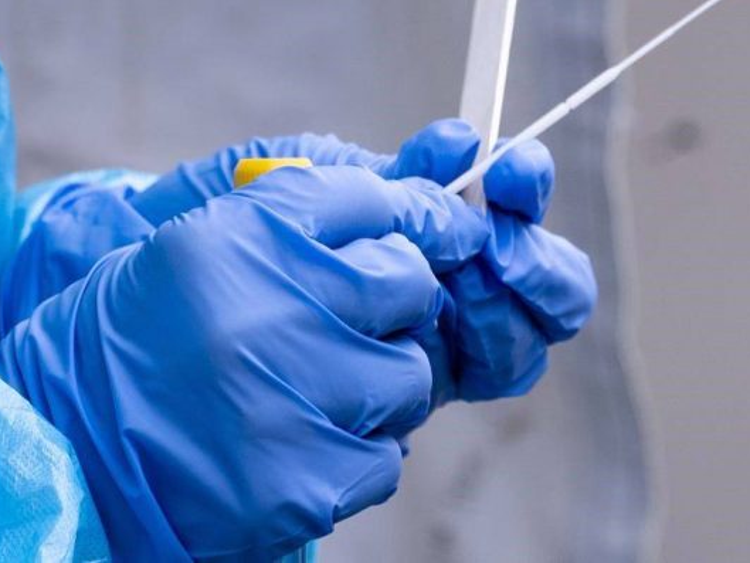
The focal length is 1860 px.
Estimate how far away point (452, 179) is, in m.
0.567
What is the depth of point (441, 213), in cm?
53.9
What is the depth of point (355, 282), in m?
0.489
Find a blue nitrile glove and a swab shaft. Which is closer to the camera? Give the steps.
Blue nitrile glove: pixel (247, 362), depth ~ 46.6 cm
Swab shaft: pixel (644, 48), depth ~ 53.1 cm
Compare the depths: 46.6 < 53.1
Closer to the camera: blue nitrile glove
